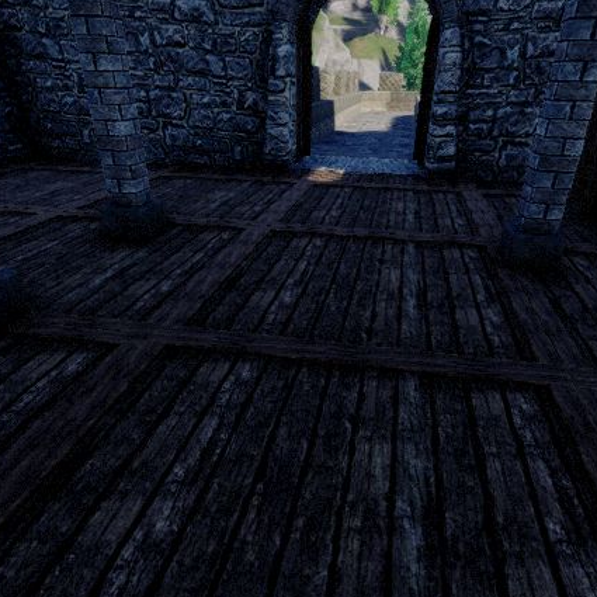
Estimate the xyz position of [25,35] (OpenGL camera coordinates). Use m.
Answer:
(-5.56, 5.33, -10.07)

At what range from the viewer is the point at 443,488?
2.13 m

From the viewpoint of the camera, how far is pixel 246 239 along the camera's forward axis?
558 centimetres

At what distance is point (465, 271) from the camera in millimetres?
4717

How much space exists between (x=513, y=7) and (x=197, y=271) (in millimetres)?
7443

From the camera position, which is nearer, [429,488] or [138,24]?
[429,488]

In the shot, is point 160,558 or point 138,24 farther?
point 138,24

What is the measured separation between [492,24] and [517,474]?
336 inches

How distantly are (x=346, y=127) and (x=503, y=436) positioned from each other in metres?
18.2

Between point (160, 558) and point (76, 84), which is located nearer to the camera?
point (160, 558)

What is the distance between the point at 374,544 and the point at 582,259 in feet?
15.1

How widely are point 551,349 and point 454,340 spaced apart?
699mm

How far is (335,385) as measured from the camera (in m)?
2.91

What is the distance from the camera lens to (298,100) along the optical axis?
9958 millimetres

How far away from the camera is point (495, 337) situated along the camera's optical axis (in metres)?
3.46

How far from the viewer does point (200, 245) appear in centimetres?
548

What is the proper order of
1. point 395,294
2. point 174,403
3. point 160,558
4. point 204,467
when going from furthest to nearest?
point 395,294 > point 174,403 > point 204,467 > point 160,558

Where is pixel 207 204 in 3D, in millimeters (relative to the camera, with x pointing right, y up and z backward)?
(-1405, 1431, -7274)

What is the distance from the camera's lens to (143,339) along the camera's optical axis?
342cm

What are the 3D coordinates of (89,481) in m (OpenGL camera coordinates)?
(-1.03, -0.92, -2.22)

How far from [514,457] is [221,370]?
190cm

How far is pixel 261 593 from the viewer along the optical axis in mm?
1682

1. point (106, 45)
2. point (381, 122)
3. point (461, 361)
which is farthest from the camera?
point (381, 122)
